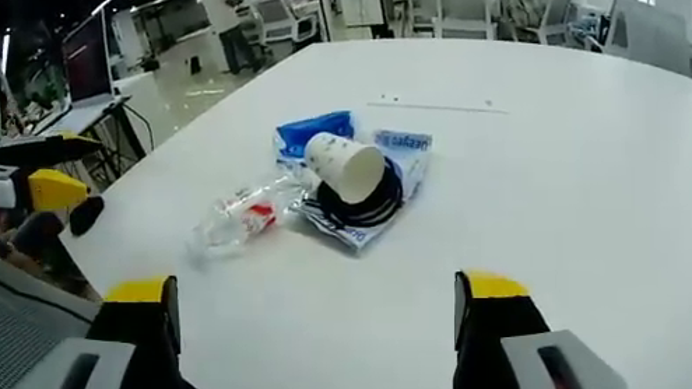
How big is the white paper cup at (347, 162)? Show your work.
True span ≈ 9.6 cm
Edges: (318, 135), (375, 188)
Span in the image = √((375 - 318)² + (188 - 135)²) = 78 px
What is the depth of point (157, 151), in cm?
64.1
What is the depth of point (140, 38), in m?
5.001
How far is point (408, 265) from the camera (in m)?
0.272
